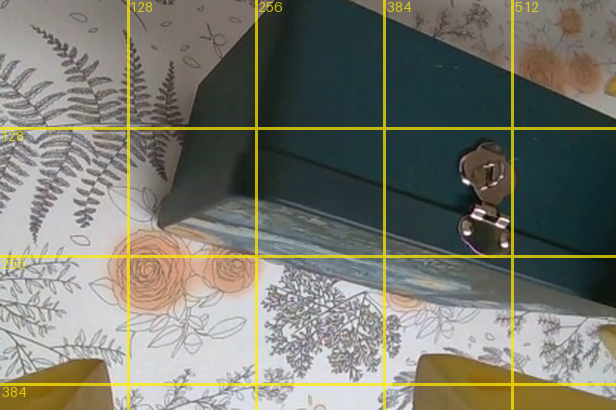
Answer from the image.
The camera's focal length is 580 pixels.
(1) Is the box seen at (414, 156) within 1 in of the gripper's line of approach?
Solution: No.
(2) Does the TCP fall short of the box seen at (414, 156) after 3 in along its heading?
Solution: Yes.
